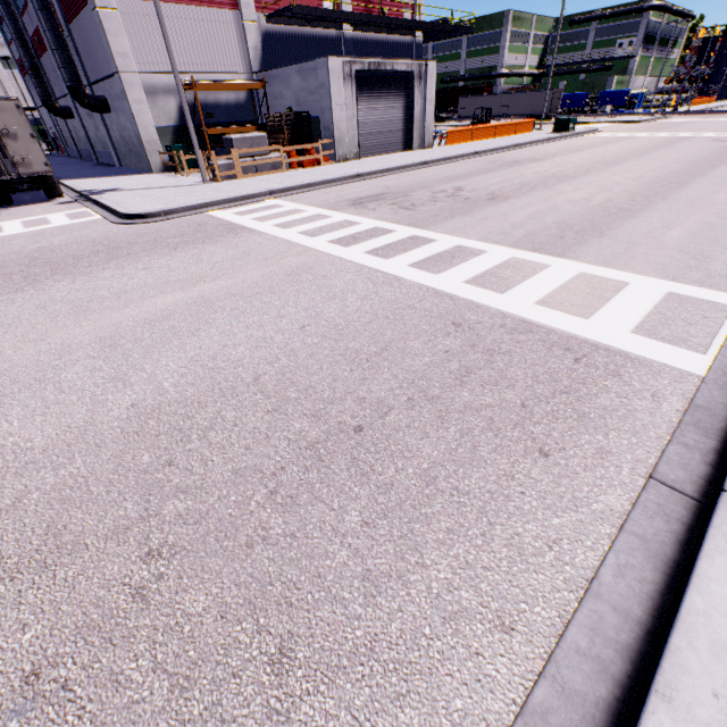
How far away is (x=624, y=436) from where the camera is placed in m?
3.56

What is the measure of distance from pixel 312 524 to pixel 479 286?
5229 mm

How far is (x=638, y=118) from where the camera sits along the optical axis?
42.5 meters

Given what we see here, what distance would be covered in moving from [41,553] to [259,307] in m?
4.40

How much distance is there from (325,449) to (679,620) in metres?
2.75

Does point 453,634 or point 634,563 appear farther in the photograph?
point 634,563

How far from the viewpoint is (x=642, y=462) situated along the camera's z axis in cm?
330

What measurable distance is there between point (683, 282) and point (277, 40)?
95.7 feet

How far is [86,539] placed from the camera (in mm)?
2977

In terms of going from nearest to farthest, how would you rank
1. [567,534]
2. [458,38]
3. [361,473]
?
[567,534] < [361,473] < [458,38]

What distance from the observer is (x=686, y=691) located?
1.82 meters

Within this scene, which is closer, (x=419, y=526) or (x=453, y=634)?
(x=453, y=634)

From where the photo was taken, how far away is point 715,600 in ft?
6.99

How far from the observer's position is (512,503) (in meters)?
3.03

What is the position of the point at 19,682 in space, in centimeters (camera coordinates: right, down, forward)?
(-210, 195, 222)

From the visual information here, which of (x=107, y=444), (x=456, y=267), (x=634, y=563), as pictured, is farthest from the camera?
(x=456, y=267)

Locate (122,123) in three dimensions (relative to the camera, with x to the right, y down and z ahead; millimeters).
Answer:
(-15471, -15398, 23297)

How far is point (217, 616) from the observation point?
2.46 metres

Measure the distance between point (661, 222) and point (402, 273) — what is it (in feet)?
24.1

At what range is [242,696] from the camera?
211cm

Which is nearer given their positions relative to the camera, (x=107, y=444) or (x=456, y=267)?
(x=107, y=444)

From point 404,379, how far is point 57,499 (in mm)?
3657

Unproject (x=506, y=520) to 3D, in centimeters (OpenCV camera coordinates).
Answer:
(114, 126, 291)
